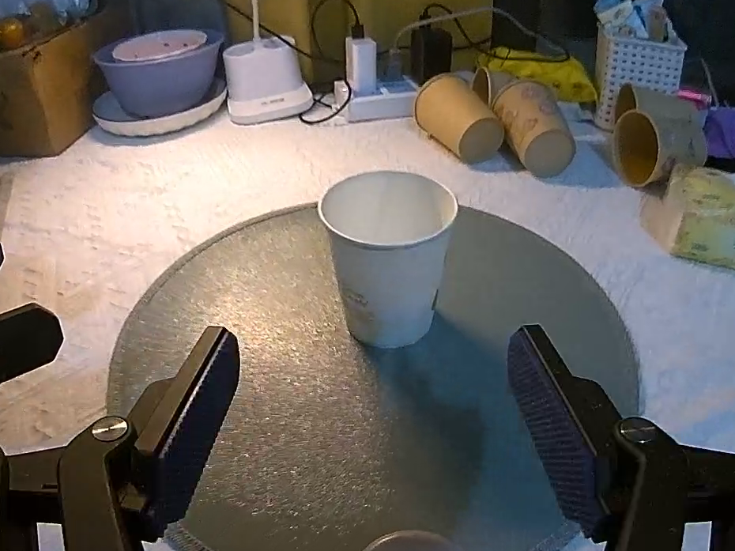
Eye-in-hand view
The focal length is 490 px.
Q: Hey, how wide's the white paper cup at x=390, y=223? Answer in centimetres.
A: 5.9 cm
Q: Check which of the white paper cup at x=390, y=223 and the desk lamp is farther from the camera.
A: the desk lamp
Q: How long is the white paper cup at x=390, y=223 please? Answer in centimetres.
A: 9.7 cm
